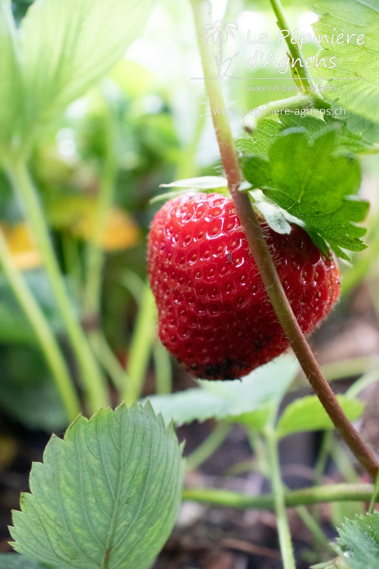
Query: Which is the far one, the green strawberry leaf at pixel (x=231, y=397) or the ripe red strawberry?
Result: green strawberry leaf
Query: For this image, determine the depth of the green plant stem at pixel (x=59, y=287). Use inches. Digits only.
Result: 7.3
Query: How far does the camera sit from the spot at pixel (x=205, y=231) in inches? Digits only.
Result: 4.5
